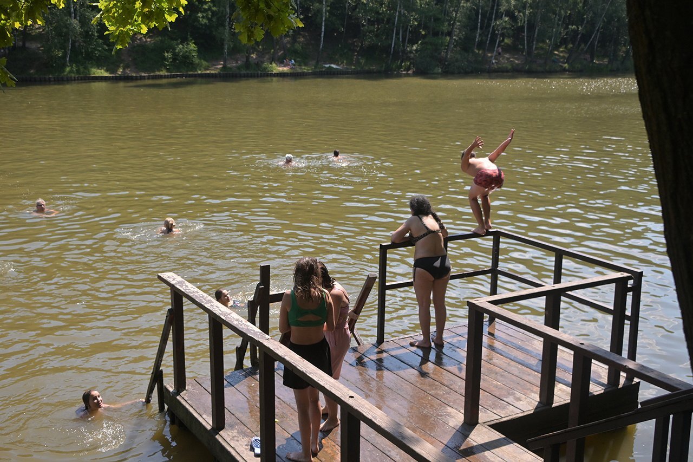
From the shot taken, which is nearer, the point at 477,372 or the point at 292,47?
the point at 477,372

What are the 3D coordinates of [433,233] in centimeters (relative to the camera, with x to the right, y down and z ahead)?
(92, 2, 766)

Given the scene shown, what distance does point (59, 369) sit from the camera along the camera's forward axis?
9.25 meters

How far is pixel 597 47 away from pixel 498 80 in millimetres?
26557

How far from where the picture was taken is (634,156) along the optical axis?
23906 millimetres

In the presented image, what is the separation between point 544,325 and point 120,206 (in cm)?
1343

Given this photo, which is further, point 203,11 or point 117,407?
point 203,11

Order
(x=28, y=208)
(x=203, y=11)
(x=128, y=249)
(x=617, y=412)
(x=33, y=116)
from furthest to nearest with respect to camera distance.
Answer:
(x=203, y=11)
(x=33, y=116)
(x=28, y=208)
(x=128, y=249)
(x=617, y=412)

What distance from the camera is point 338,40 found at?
70.8 meters

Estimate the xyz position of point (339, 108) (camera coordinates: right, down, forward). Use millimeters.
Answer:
(-359, -6005, 35438)

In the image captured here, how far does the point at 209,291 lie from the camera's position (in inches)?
462

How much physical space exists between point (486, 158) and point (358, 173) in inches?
426

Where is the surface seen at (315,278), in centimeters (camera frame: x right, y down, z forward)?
(-24, 36, 548)

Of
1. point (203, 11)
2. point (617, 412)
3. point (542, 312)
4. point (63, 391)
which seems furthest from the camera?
point (203, 11)

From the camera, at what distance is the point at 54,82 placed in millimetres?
47469

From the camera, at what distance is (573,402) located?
502 centimetres

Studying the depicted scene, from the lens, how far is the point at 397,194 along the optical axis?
18.4 meters

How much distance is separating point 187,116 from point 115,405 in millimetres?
25010

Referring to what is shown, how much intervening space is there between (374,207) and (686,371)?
8888mm

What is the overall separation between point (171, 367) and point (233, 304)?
1898 mm

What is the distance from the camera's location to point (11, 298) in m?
11.4

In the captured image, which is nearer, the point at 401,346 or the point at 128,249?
the point at 401,346

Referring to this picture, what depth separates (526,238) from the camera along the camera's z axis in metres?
8.06
